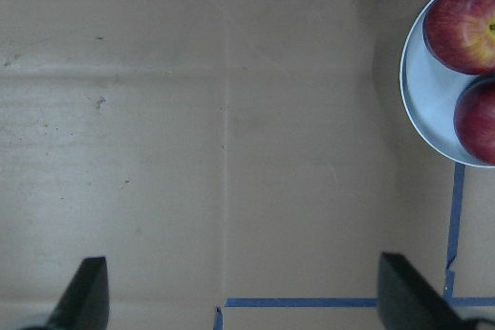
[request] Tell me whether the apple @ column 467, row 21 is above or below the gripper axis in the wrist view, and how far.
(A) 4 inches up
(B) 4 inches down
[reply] A
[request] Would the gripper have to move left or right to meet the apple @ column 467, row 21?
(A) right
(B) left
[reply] A
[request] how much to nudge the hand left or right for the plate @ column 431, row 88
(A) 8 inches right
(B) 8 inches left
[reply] A
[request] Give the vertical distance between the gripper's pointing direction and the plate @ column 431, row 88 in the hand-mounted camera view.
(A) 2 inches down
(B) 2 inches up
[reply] B
